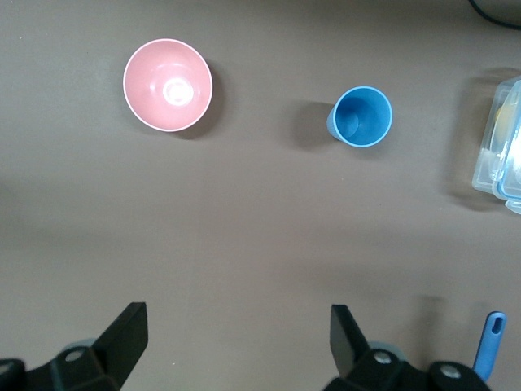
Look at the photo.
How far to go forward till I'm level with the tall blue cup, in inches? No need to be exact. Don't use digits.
fifteen inches
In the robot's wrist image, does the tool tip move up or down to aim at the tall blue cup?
up
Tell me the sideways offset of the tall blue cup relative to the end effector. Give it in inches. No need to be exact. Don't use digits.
right seven inches
